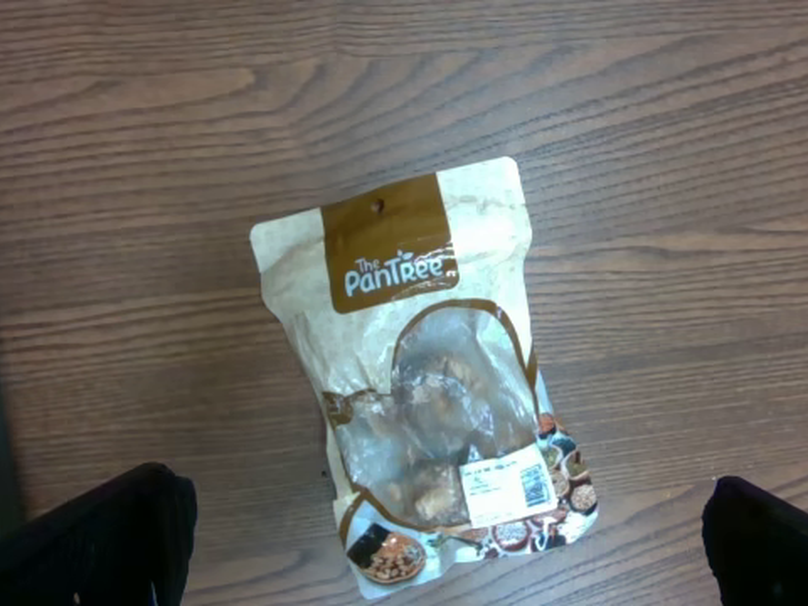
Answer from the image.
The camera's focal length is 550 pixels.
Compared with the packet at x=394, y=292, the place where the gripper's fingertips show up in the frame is lower.
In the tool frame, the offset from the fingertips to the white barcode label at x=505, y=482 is 33 mm right, 149 mm down and 156 mm forward.
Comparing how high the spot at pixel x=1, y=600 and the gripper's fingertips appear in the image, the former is lower.
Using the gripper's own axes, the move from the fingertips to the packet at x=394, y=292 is 28 mm left, 50 mm down and 193 mm forward.
